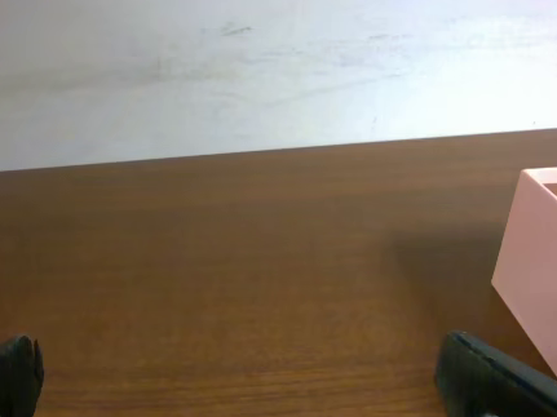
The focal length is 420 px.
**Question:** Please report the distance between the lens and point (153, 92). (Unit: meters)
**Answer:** 0.573 m

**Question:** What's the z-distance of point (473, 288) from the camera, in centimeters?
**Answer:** 35.0 cm

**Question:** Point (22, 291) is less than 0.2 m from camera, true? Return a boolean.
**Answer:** false

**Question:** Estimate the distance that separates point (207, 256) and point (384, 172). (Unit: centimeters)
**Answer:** 25.6 cm

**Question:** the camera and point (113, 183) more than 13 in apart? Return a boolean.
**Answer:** true

